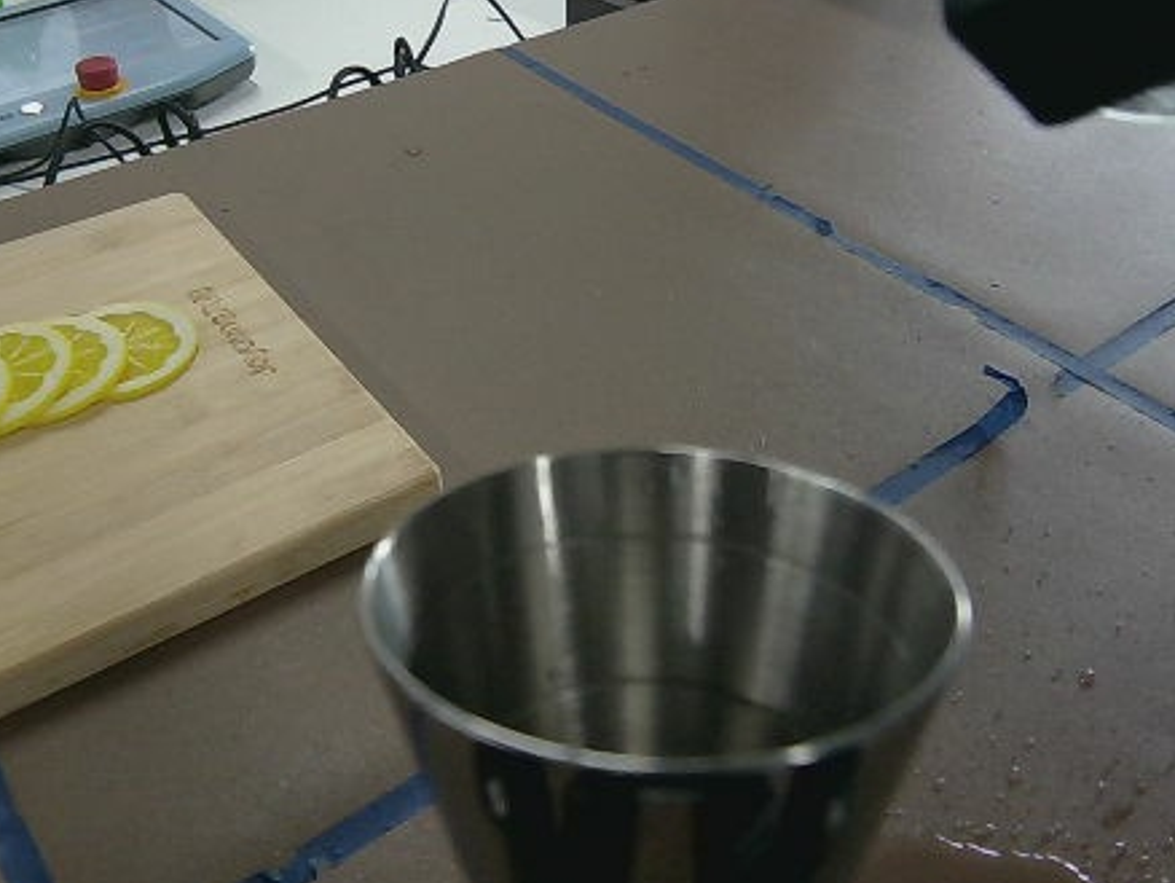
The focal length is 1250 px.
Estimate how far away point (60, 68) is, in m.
0.924
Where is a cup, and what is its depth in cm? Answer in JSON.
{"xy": [672, 666], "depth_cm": 13.4}
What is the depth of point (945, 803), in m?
0.330
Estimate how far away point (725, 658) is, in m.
0.133
